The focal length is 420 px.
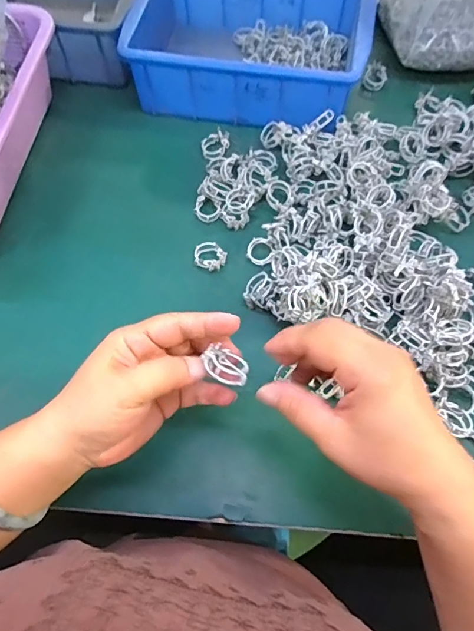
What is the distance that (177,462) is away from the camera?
321mm

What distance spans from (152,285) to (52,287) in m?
0.09

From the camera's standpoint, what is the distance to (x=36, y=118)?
1.547 feet

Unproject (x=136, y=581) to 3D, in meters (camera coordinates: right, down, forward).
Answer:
(-0.051, 0.136, 0.204)

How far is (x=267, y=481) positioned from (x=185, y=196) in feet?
0.94

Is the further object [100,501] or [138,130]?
[138,130]

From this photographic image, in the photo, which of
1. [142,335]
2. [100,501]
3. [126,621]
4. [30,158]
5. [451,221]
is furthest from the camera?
[30,158]

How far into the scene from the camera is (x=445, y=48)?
0.47 m

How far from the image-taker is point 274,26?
53.2cm

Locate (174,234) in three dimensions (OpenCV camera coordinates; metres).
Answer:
(-0.062, -0.078, 0.418)

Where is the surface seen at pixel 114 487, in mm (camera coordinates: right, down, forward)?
(-92, 130, 305)

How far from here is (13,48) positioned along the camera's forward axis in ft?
1.50

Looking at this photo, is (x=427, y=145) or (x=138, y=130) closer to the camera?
(x=427, y=145)

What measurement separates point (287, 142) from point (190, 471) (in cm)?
33.8

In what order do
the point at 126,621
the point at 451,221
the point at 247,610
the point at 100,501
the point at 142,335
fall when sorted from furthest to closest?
the point at 451,221, the point at 100,501, the point at 142,335, the point at 247,610, the point at 126,621

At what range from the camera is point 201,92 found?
46.2 centimetres

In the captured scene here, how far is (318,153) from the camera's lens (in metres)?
0.43

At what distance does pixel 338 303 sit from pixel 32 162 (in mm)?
357

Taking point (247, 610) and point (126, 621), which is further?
point (247, 610)

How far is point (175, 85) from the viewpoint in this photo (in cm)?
45.8

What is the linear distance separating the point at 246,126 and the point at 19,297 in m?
0.30

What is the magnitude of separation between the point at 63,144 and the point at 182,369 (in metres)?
0.35

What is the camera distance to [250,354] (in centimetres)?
36.5
